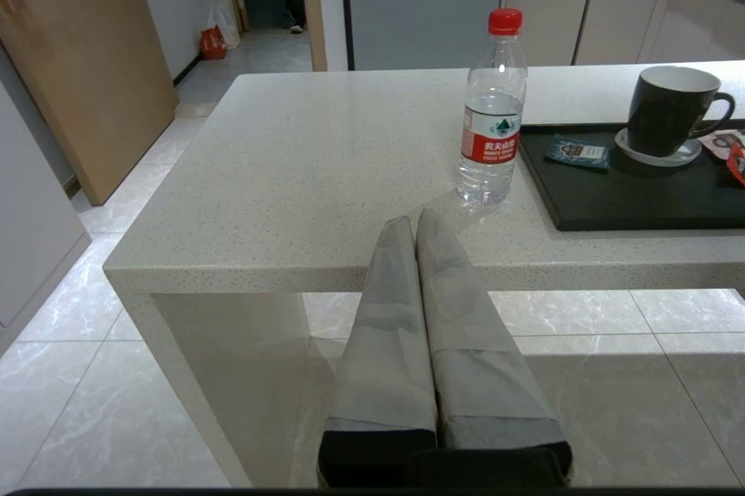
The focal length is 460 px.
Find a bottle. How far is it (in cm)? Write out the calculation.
Pixel: (497, 77)
Edges: (465, 102), (522, 110)
Size in pixels = √((522 - 465)² + (110 - 102)²) = 58 px
Actual size ≈ 6.0 cm
Distance from the camera = focal length × actual size / size in pixels = 460 × 6.0 / 58 = 47.6 cm
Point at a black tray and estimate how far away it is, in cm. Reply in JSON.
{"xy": [637, 197], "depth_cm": 55.7}
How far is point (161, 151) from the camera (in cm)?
266.8
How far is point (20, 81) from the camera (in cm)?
181.8
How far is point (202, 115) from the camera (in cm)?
309.1
